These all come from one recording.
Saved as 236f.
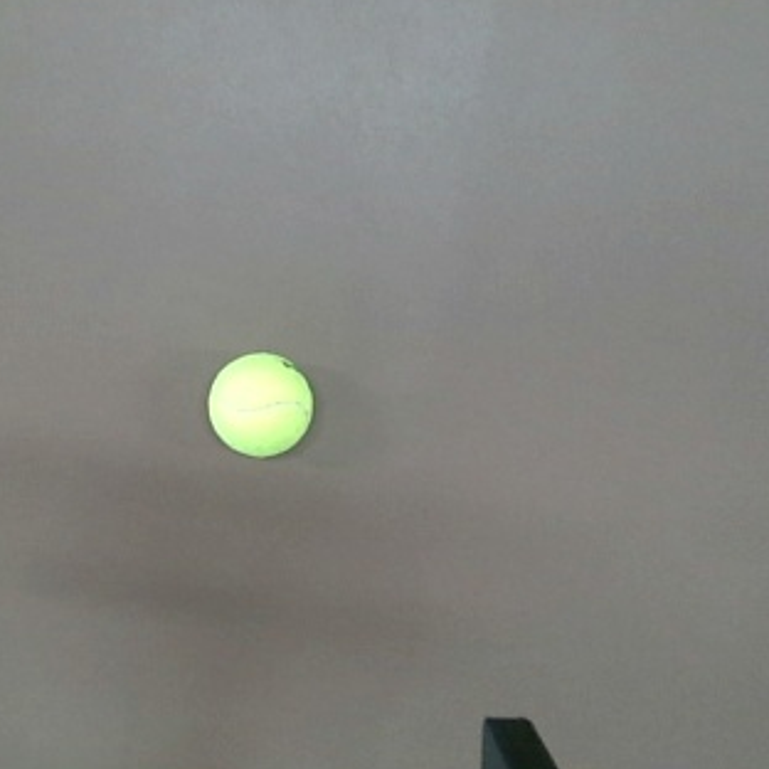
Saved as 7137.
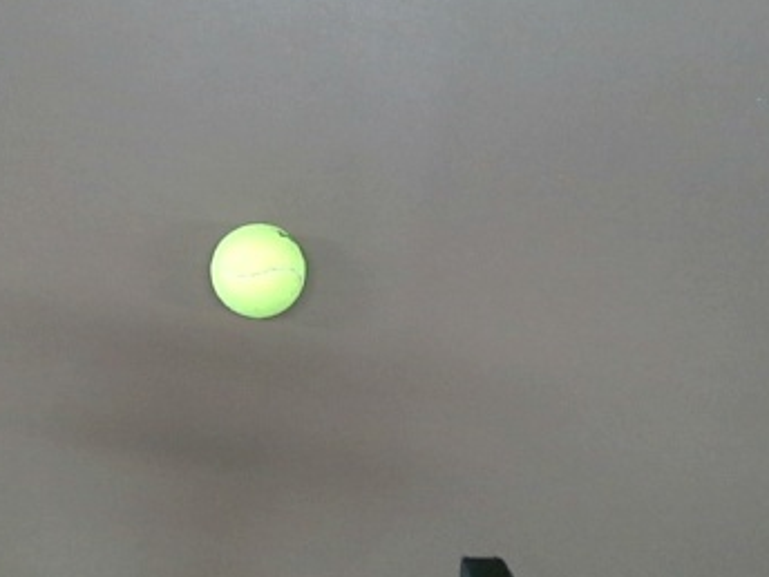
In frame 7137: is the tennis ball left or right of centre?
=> Left.
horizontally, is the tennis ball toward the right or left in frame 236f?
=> Left.
